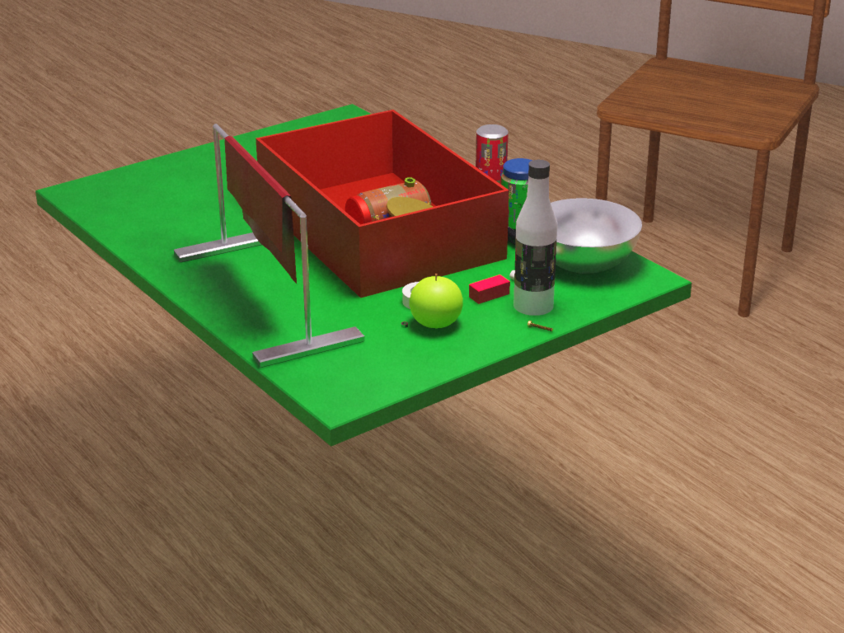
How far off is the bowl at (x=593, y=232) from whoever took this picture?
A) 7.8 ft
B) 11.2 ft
A
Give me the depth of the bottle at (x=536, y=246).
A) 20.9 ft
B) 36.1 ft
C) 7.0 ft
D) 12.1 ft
C
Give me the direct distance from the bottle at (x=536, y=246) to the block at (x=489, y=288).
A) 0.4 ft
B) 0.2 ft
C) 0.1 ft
A
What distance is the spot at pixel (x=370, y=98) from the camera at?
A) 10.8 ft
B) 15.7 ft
B
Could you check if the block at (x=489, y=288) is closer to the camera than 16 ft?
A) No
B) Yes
B
